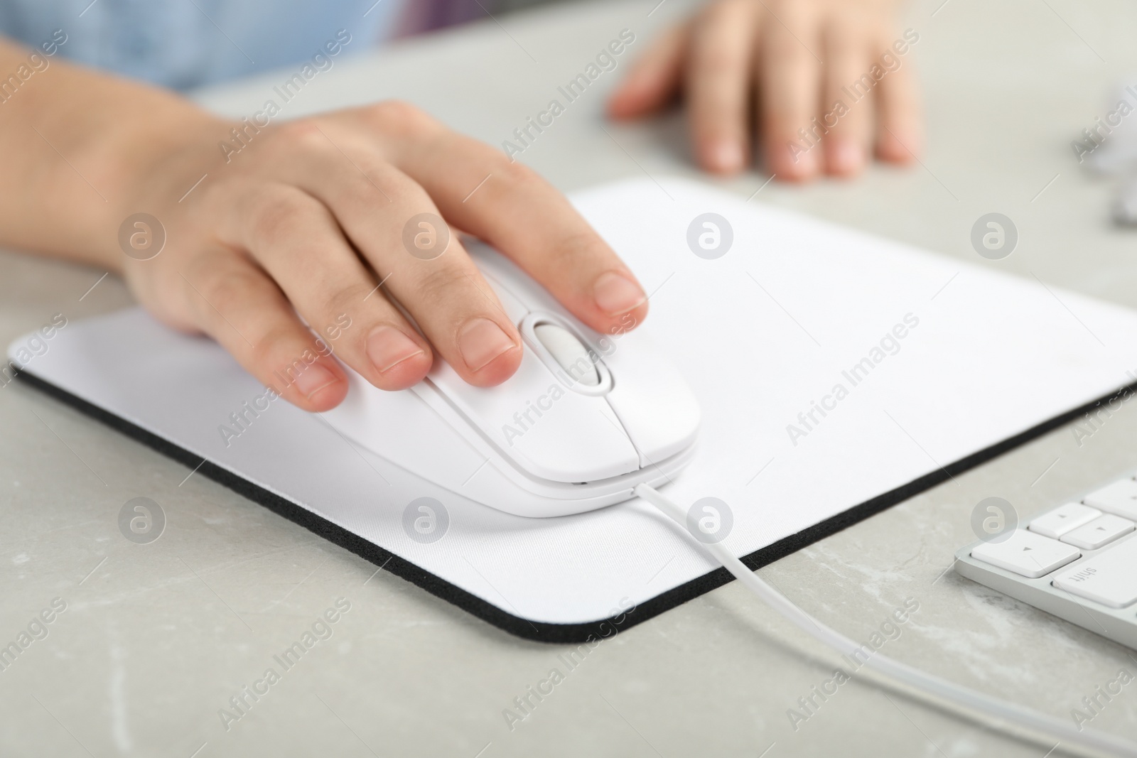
Determine the physical width of the white computer mouse. No need to be exact.
5 centimetres
Range to the keyboard key near (1027, 553)? No need to be exact.
31 centimetres
Compute the depth of the white computer mouse in camera coordinates. No need to be exact.
33 centimetres
